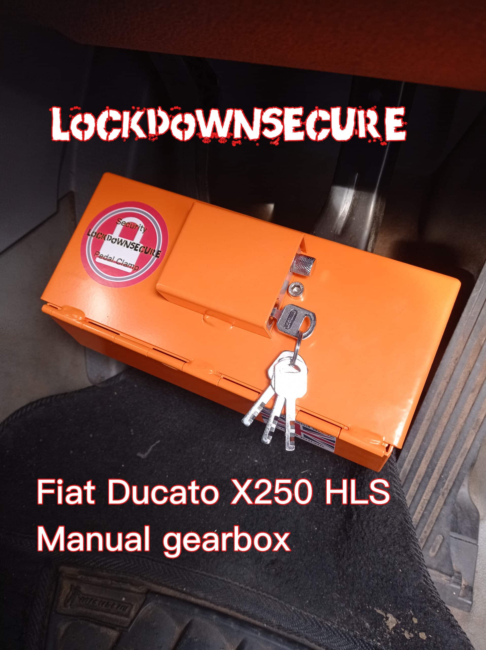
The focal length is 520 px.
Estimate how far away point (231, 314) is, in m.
0.409
